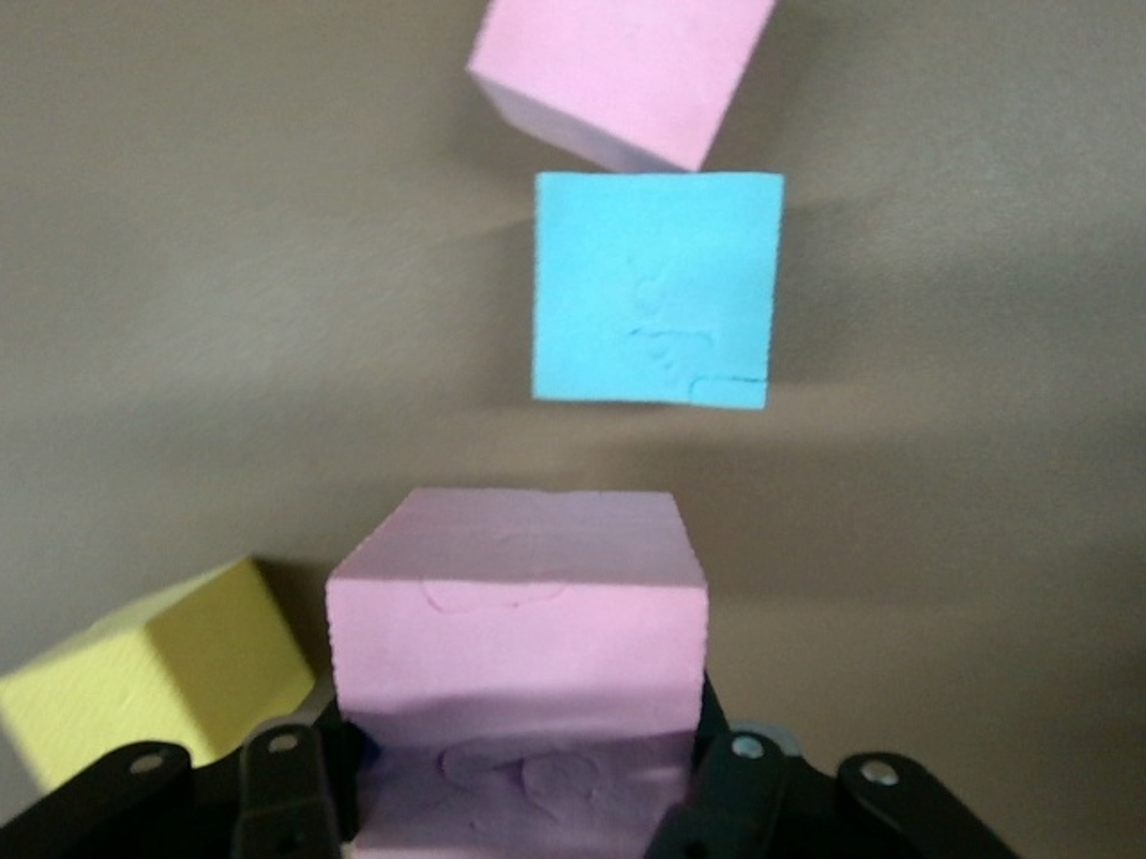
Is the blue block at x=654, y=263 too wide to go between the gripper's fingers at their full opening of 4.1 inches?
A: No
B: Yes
A
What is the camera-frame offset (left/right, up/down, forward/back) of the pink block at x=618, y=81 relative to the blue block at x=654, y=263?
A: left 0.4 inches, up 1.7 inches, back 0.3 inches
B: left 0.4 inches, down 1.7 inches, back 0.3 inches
A
